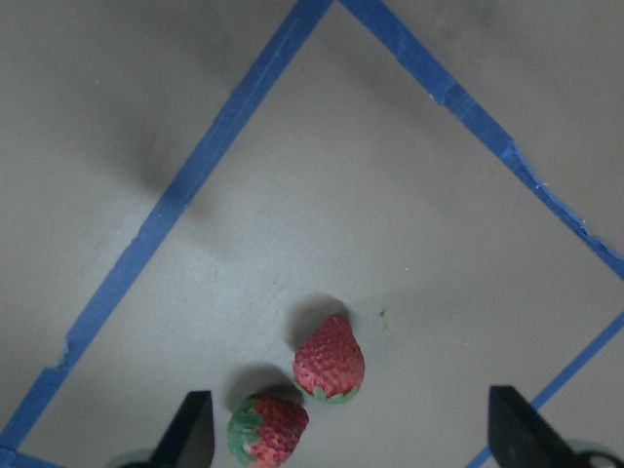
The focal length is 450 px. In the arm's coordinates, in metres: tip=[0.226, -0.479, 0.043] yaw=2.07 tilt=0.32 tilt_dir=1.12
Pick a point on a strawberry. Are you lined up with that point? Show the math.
Strawberry: pixel (328, 366)
Where the gripper would land: (324, 337)
Gap right in the image ≈ -0.001 m
Gap up in the image ≈ -0.008 m
Image right, in the arm's axes = (cos(yaw), sin(yaw)) = (cos(2.07), sin(2.07)) = (-0.479, 0.878)
Image up, in the arm's axes = (-sin(yaw), cos(yaw)) = (-0.878, -0.479)
Move = gap right × image right + gap up × image up = -0.001 × (-0.479, 0.878) + (-0.008) × (-0.878, -0.479) = (0.008, 0.003) m
New position = tip + move = (0.226, -0.479) + (0.008, 0.003) = (0.234, -0.476) m
Distance to move = √(0.008² + 0.003²) = 0.009 m
Lined up (within 0.02 m)? 0.009 < 0.02, so yes
